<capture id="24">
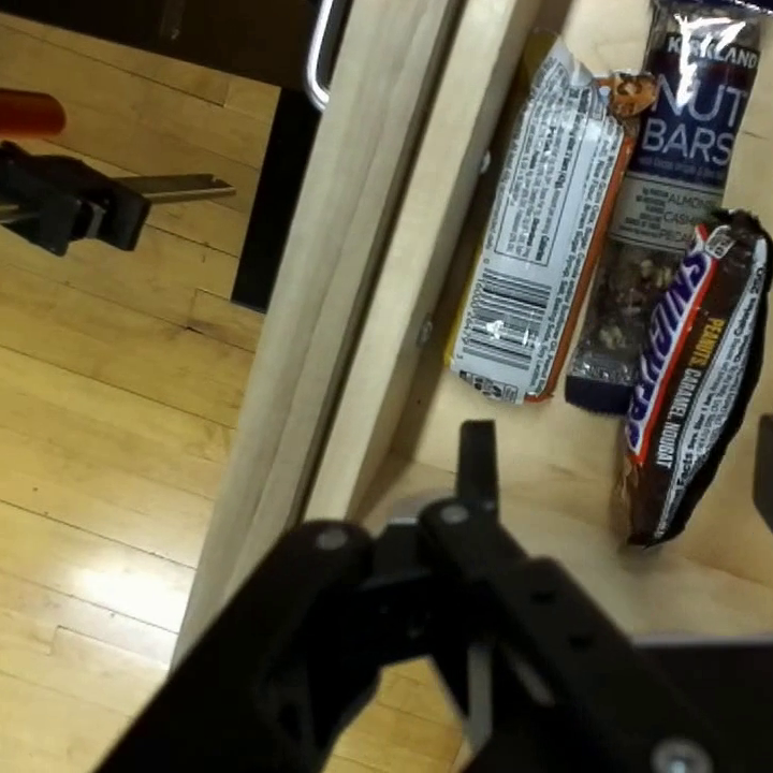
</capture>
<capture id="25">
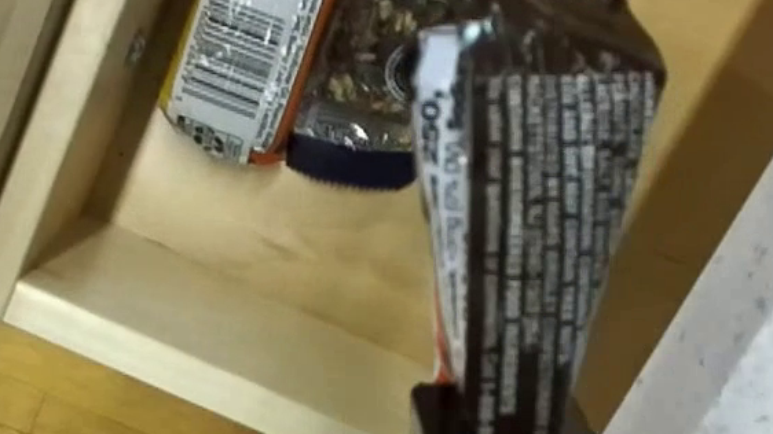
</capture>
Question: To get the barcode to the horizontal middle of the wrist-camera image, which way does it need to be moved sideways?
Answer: right

